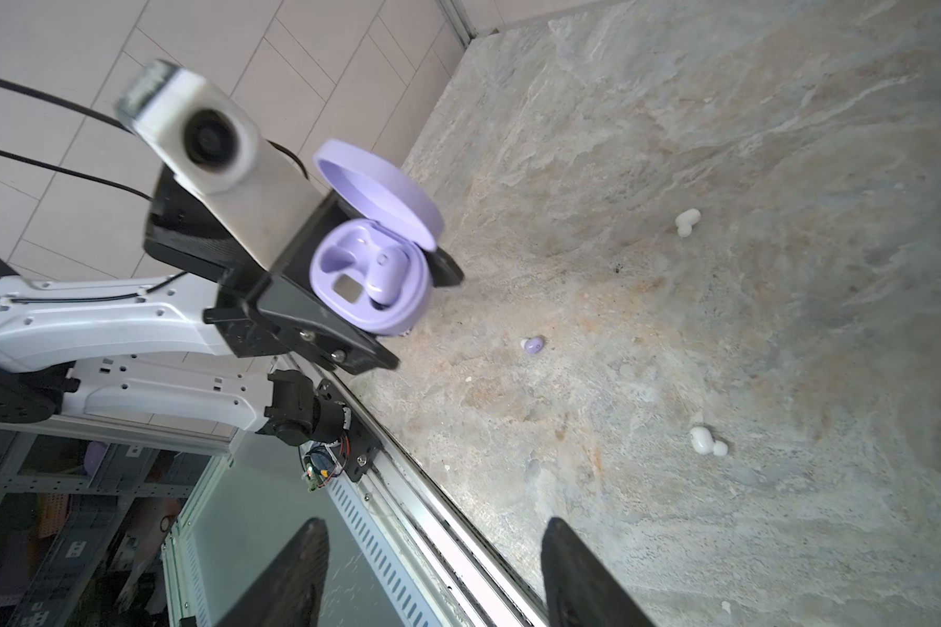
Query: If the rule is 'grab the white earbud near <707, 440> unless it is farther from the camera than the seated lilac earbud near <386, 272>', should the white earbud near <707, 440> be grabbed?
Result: No
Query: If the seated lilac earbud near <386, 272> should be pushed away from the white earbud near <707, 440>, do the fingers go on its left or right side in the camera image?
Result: Right
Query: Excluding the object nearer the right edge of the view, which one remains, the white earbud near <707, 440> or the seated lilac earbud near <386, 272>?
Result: The seated lilac earbud
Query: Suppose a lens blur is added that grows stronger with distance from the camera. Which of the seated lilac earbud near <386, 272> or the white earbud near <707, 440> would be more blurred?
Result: The white earbud
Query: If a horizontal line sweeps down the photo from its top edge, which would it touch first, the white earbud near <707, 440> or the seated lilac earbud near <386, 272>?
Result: The seated lilac earbud
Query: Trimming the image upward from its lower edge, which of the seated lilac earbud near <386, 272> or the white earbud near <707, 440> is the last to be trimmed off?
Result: The seated lilac earbud
